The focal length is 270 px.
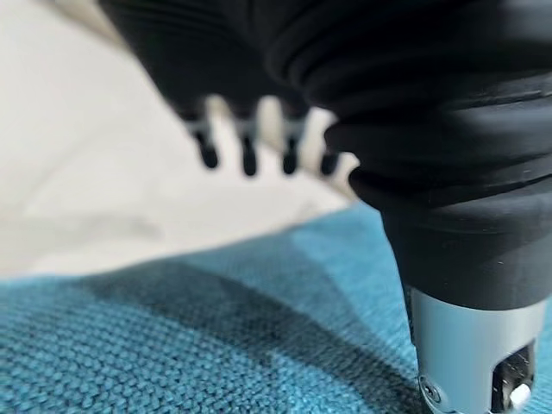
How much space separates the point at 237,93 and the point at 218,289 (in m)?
0.095

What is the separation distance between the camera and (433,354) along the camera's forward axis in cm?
9.1

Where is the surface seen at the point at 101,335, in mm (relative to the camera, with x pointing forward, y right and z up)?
(96, -64, -40)

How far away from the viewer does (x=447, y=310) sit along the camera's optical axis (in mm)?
83

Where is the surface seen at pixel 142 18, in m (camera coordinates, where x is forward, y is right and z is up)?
(0.083, -0.043, 0.063)

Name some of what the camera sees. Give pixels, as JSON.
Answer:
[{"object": "blue weave", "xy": [172, 344]}]

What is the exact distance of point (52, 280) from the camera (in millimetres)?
135

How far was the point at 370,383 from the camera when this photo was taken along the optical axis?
0.116 meters

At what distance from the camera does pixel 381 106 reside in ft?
0.209

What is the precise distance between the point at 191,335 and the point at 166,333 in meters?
0.010

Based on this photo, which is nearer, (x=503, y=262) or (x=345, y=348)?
(x=503, y=262)

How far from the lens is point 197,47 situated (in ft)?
0.306

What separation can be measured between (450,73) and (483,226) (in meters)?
0.034

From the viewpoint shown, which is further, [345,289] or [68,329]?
[345,289]

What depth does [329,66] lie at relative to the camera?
0.213 feet

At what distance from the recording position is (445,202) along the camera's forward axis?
0.210ft

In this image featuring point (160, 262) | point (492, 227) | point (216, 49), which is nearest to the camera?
point (492, 227)

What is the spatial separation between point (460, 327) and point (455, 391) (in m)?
0.025
